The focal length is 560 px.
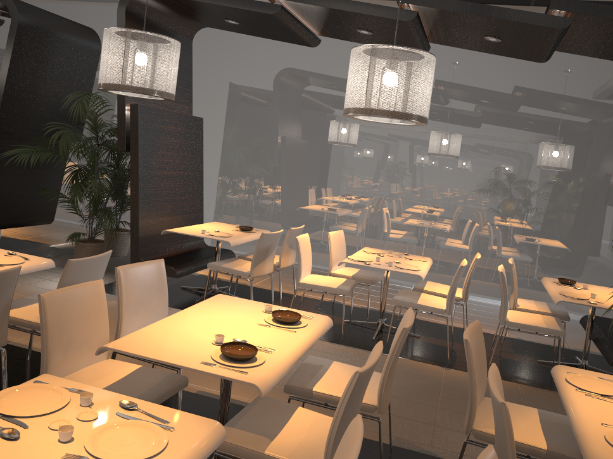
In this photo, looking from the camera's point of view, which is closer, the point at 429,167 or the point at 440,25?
the point at 440,25

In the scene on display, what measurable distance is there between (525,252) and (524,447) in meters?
5.19

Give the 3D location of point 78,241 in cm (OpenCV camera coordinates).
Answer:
(-268, 13, 666)

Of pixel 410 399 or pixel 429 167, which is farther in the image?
pixel 429 167

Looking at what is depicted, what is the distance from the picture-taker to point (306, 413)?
8.78 feet

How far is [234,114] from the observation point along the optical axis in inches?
334

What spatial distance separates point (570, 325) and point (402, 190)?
271cm

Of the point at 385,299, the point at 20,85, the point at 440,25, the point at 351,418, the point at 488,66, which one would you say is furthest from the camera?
the point at 488,66

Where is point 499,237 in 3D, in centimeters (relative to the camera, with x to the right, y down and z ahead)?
(260, 10, 752)

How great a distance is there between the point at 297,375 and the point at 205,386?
1.11 meters

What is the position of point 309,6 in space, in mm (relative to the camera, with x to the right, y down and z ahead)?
(26, -2072, 5035)

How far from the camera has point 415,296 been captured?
536 centimetres

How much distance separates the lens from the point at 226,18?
5.84 metres

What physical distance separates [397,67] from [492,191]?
4246 mm

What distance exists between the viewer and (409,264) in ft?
18.1

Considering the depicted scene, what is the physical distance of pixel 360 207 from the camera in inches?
317

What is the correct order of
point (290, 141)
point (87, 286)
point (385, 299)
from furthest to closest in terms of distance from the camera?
1. point (290, 141)
2. point (385, 299)
3. point (87, 286)

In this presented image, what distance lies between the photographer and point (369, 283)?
586 cm

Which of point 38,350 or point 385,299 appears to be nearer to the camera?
point 38,350

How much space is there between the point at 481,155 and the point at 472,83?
990 mm

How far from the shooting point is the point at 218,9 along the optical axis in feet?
17.9

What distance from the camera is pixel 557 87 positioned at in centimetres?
714

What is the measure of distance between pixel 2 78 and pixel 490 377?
596cm
